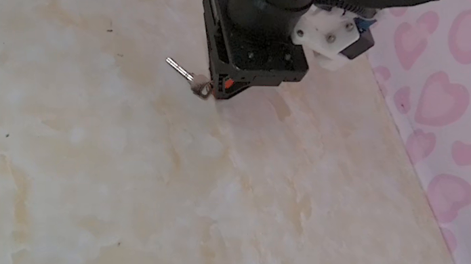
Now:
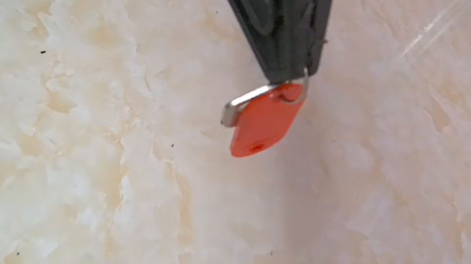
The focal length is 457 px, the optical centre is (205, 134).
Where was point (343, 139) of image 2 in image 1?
[193, 128]
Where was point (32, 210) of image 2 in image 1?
out of view
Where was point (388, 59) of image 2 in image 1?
hidden
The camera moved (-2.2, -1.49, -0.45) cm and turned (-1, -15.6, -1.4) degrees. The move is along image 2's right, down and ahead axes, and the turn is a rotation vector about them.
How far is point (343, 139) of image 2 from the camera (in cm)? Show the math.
In image 1: (193, 128)
Lens distortion: small
With the camera's turn undone = (193, 128) rotated by (1, 15.6, 1.4) degrees = (320, 121)
Shift in x = 320 - 343 = -23 px
Pixels from centre = 320 - 205 = 115 px
Depth = (focal length · move right - pixels from centre · move ahead) / shift = (457 · (-2.2) - 115 · (-0.45)) / (-23) = (-1005.4 - (-51.75)) / (-23) = -953.65 / (-23) = 41.5 cm
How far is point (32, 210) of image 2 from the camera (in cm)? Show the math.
In image 1: out of view, so can't triangulate
Depth ≈ 28.7 cm
